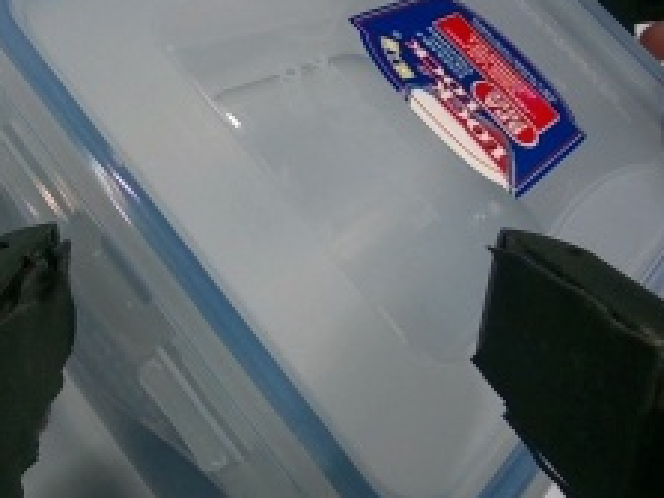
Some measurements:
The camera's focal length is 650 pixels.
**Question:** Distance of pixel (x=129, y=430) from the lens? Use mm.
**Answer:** about 135 millimetres

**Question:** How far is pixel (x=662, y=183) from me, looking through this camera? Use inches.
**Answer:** about 8.3 inches

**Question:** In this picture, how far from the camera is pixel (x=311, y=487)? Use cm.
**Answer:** about 10.5 centimetres

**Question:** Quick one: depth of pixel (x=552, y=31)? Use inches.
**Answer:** about 9.0 inches

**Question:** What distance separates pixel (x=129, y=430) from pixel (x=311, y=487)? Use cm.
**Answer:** about 5.0 centimetres

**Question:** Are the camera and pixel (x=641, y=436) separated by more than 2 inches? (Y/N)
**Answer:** Y

